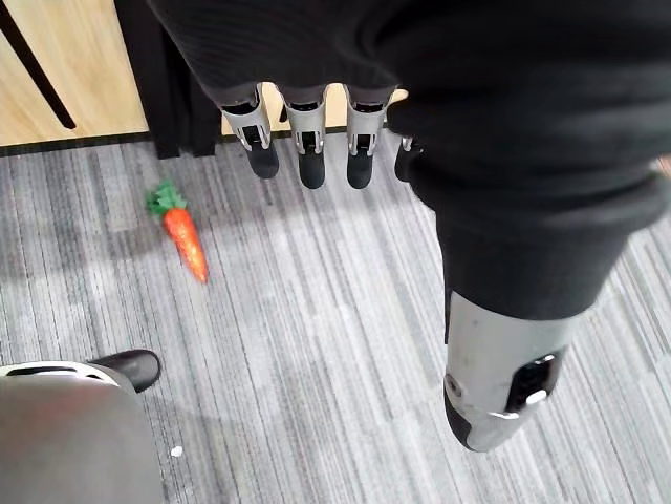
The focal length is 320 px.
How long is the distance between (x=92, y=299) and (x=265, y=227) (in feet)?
1.07

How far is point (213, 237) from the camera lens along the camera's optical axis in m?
0.64

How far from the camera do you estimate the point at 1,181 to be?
54.7cm

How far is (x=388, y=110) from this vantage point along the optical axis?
0.244 feet

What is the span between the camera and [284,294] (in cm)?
64.9

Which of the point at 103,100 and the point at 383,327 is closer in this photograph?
the point at 103,100

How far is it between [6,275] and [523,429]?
3.458 ft

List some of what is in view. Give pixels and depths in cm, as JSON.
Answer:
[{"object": "fallen carrot", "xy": [186, 235], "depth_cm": 58.9}]

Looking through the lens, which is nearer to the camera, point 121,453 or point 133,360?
point 121,453

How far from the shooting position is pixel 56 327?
51.8 centimetres

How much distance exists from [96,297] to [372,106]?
0.61 metres

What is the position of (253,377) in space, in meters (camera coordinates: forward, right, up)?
(0.588, -0.168, -0.216)

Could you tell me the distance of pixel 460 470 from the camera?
65.8cm

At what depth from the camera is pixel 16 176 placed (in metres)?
0.56

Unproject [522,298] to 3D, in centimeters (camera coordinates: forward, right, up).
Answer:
(6.8, 3.8, -0.8)

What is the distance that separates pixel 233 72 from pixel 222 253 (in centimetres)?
58.7

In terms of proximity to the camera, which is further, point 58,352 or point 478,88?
point 58,352

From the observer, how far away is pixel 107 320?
542 mm
